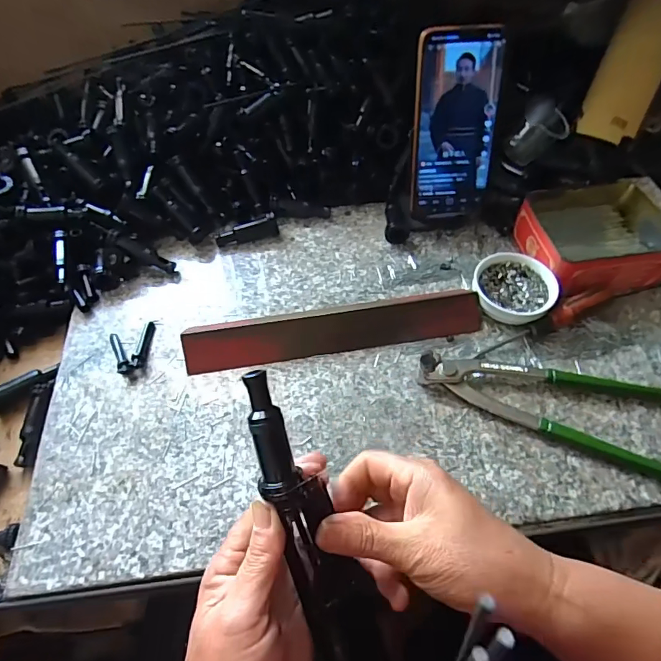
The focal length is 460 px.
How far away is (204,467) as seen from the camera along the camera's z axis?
35.0 centimetres

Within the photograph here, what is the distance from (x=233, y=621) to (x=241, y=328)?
0.794ft

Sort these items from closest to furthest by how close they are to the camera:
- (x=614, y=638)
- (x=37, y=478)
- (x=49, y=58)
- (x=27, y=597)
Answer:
(x=614, y=638) → (x=27, y=597) → (x=37, y=478) → (x=49, y=58)

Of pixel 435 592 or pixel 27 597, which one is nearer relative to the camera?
pixel 435 592

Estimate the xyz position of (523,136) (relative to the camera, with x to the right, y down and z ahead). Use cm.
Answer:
(20.5, -20.5, 48.8)

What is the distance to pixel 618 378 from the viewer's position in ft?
1.282

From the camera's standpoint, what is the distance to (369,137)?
49.5 centimetres

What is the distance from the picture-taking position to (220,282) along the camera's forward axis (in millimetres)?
467

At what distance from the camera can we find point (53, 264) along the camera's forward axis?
43.9cm

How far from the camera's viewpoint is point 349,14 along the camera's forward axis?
49.6 cm

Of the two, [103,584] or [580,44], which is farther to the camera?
[580,44]

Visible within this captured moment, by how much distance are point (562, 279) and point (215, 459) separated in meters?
0.335

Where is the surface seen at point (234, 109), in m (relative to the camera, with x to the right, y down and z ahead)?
(-0.107, -0.248, 0.515)

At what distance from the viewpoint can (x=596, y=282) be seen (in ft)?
1.408

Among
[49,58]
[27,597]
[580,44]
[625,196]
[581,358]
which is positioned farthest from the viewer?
[49,58]

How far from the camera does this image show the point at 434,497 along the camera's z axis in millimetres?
255

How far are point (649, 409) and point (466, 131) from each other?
291mm

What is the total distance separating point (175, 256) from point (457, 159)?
11.92 inches

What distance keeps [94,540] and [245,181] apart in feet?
1.202

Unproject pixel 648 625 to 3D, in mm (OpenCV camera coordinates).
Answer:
(157, 146, 228)

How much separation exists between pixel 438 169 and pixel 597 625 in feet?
1.250

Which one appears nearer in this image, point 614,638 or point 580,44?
point 614,638

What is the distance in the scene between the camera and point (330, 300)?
1.457ft
